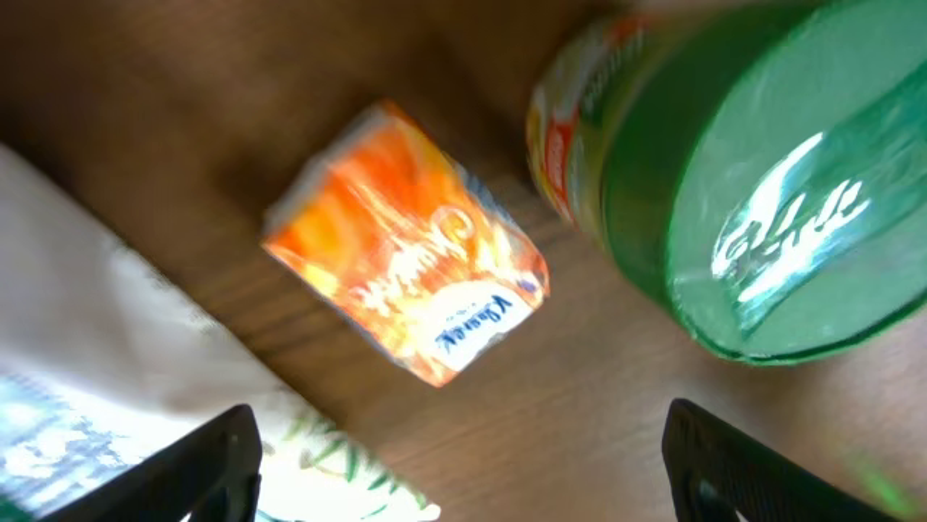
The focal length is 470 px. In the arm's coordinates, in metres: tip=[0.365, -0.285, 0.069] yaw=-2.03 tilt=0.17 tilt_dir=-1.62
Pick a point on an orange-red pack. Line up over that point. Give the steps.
Orange-red pack: pixel (391, 229)
Going straight down, the gripper lands at: (437, 307)
Error right in the picture: about -0.012 m
Error up in the picture: about 0.026 m
Picture right, in the arm's axes = (cos(yaw), sin(yaw)) = (cos(-2.03), sin(-2.03)) = (-0.443, -0.896)
Picture up, in the arm's axes = (-sin(yaw), cos(yaw)) = (0.896, -0.443)
Move = error right * picture right + error up * picture up = -0.012 * (-0.443, -0.896) + 0.026 * (0.896, -0.443) = (0.029, -0.001) m
Target = tip + move = (0.365, -0.285) + (0.029, -0.001) = (0.394, -0.286) m
Length of the move = sqrt(0.029^2 + (-0.001)^2) = 0.029 m
Lined up before the move (within 0.02 m)? 0.029 >= 0.02, so no
